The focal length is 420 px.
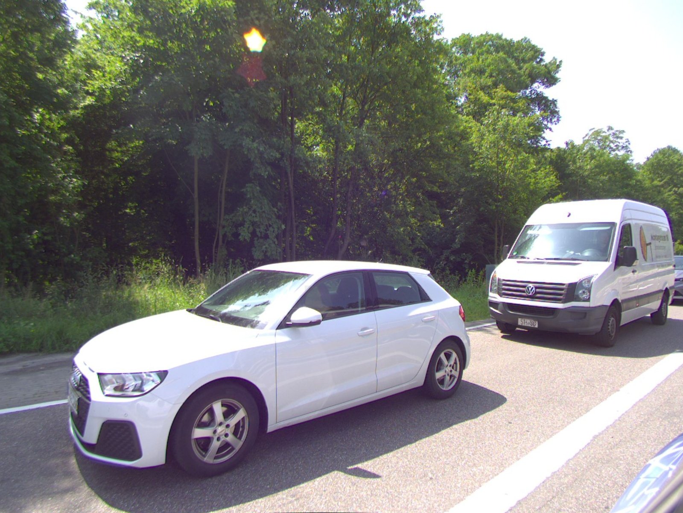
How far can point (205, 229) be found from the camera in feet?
73.2

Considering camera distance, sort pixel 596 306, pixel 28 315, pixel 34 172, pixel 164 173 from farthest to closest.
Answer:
1. pixel 164 173
2. pixel 34 172
3. pixel 28 315
4. pixel 596 306

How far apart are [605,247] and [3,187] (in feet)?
41.6

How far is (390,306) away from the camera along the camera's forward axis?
478cm

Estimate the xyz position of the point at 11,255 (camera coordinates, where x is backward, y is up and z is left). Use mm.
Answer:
(-10003, 10, 8072)

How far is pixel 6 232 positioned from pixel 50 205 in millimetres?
1724

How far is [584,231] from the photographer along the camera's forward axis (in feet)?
30.7

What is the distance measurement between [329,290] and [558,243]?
27.1ft

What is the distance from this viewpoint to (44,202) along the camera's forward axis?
12.3 m

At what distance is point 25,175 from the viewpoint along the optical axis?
35.5 ft

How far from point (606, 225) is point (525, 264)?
1568mm

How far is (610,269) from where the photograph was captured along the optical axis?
23.5ft

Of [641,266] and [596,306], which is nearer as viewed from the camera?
[596,306]

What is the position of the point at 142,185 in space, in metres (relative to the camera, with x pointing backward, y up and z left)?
(-15.12, 2.48, 7.25)

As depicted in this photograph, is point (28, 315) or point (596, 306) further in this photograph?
point (28, 315)

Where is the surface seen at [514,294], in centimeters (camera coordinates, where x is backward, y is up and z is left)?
(-762, -65, -304)

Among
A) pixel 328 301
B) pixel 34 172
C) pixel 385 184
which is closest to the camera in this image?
pixel 328 301

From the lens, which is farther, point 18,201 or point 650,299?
point 18,201

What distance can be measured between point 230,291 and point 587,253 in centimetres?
634

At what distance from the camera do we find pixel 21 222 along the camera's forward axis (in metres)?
9.67

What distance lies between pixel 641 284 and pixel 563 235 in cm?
245

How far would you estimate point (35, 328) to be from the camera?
6.51 metres

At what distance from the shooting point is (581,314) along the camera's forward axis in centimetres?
693
